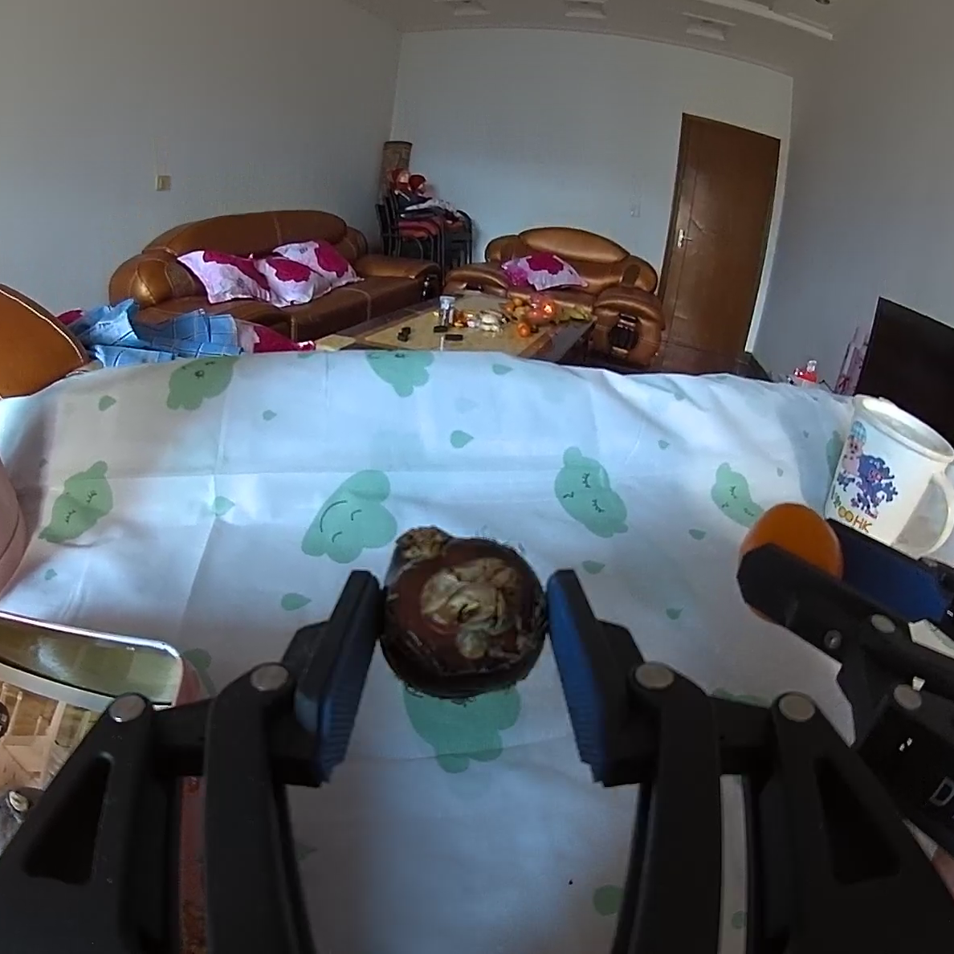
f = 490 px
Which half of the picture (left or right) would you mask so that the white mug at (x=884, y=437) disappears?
right
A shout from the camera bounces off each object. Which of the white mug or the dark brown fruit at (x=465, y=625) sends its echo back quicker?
the dark brown fruit
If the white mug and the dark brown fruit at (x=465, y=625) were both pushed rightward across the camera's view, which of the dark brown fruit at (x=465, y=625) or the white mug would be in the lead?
the white mug
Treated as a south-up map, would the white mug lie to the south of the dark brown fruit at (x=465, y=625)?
yes
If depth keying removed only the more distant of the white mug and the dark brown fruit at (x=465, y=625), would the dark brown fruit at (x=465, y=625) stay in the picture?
yes
